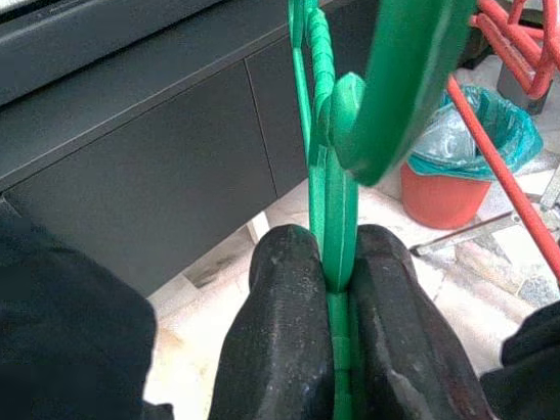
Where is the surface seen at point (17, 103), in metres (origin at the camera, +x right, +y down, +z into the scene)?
(-0.367, -0.149, 0.594)

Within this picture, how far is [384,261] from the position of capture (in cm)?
7.6

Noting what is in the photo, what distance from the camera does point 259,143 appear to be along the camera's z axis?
2.394 ft

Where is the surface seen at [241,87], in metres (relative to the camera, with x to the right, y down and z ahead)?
(-0.060, -0.190, 0.647)

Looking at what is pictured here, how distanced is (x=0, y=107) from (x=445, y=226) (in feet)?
2.955

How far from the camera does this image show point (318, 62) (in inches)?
4.41

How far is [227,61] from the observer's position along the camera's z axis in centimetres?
61.2

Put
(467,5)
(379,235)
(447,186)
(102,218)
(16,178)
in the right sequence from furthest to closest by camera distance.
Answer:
(447,186) > (102,218) > (16,178) > (379,235) > (467,5)

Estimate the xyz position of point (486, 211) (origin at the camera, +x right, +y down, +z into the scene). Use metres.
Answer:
(0.522, 0.003, 1.020)

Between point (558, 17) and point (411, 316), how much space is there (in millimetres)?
188

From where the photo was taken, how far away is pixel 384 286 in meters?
0.069

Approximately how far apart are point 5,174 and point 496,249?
3.105ft

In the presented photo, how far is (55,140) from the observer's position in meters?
0.523

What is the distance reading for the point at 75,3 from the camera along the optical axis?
1.983ft

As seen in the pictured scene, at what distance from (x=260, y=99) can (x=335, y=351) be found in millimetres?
645

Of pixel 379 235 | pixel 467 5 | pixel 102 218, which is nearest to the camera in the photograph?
pixel 467 5

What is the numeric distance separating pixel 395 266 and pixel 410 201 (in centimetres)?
96.5

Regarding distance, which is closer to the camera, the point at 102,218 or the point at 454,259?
the point at 102,218

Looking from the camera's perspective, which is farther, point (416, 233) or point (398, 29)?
point (416, 233)

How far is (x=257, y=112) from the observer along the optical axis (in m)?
0.692

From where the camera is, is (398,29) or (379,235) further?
(379,235)

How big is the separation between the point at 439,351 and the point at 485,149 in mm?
215

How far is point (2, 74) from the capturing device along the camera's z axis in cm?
58.4
